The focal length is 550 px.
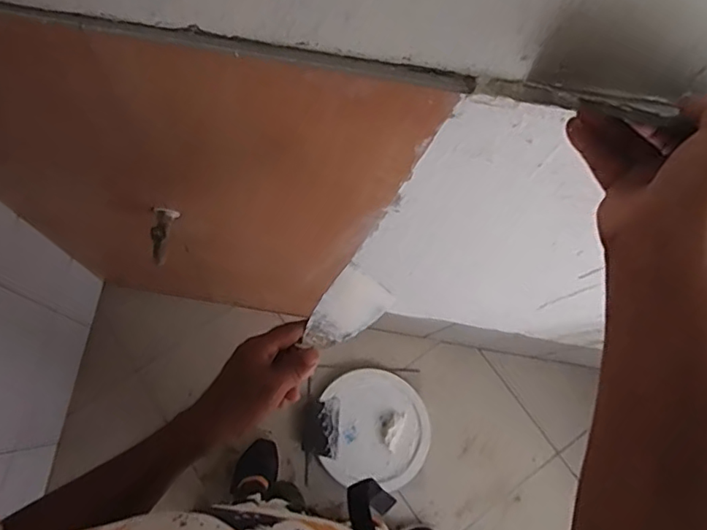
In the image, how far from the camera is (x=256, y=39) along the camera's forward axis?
0.41 meters

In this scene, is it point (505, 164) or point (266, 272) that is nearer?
point (505, 164)

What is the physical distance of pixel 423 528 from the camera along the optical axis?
5.196ft

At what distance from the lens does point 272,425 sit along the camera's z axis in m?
1.56

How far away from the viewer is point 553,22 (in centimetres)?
37.4

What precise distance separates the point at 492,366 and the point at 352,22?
1448 mm

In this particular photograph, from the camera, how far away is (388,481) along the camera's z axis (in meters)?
1.57

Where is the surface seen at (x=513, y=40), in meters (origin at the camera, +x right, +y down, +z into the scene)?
(0.108, -0.156, 0.393)

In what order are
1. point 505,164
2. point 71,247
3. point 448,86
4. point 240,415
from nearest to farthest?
point 448,86 → point 240,415 → point 505,164 → point 71,247

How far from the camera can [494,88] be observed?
43.4cm

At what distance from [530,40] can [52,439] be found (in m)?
1.45

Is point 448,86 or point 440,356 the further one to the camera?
point 440,356

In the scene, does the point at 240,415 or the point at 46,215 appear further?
the point at 46,215

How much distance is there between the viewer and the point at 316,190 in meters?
0.71

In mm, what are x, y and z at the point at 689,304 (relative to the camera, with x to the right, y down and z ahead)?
(169, 19, 309)

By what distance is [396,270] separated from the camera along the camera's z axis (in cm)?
95.4

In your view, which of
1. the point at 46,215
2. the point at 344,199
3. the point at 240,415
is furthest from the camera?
the point at 46,215

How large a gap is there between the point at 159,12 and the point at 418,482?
58.62 inches

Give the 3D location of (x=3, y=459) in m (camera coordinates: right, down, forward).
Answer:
(-0.743, 0.414, 1.101)

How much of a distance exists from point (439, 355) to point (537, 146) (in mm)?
1255

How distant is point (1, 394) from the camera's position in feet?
3.58

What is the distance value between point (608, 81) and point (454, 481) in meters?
1.43

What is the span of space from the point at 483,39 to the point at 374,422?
4.406ft
